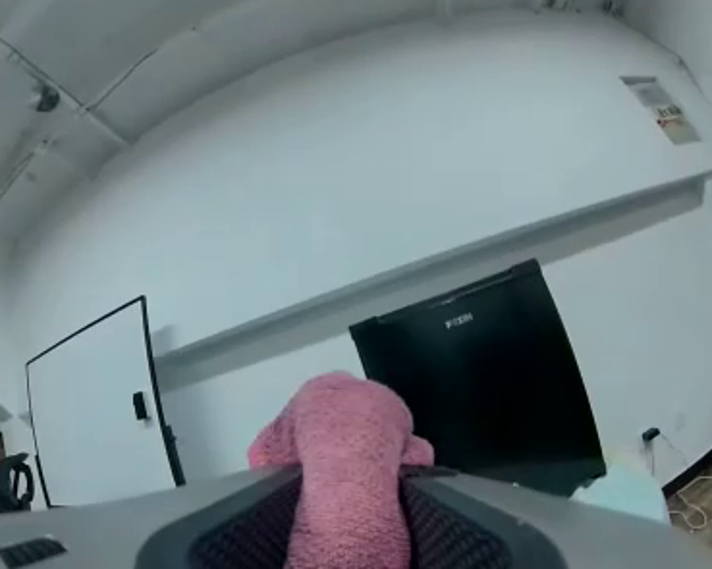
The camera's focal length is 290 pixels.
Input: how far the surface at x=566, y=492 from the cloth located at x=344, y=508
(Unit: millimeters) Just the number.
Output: 607
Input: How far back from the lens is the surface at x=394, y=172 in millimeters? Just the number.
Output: 1232
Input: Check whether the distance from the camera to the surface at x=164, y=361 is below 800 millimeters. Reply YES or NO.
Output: NO
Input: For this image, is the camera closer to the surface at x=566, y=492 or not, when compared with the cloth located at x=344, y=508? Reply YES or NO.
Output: NO
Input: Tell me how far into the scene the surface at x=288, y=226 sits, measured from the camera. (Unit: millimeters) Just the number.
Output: 1232
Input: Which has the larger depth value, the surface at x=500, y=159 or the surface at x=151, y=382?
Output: surface at x=500, y=159
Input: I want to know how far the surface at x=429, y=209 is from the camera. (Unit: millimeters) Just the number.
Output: 1160
